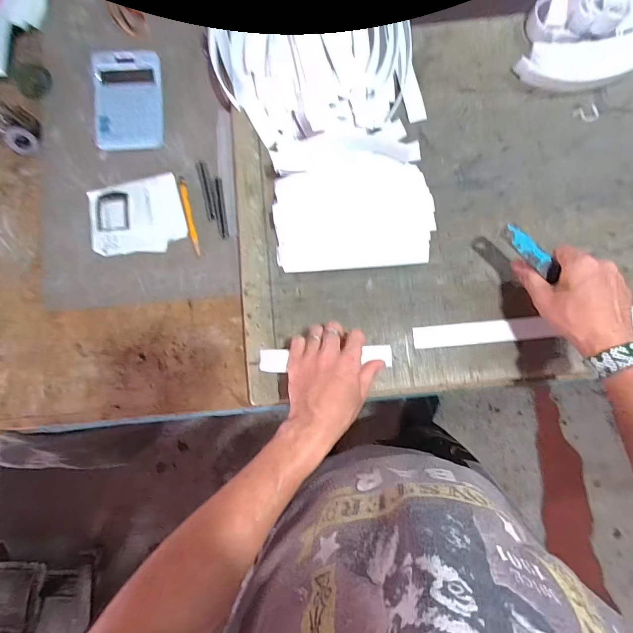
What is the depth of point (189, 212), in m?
0.525
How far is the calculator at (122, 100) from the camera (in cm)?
53.6
